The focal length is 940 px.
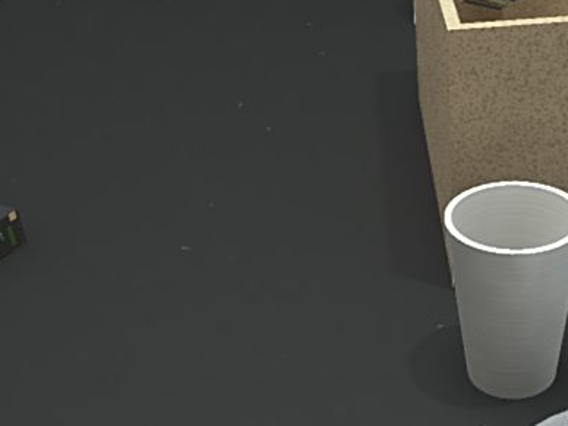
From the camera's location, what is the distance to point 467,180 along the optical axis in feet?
1.78

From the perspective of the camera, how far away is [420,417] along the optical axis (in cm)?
48.8

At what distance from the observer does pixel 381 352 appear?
1.770ft

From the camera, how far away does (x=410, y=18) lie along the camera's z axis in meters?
1.02

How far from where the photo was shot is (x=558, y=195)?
1.559ft

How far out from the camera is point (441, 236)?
25.15 inches

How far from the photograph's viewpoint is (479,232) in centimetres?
49.7

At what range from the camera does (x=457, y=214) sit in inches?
18.93
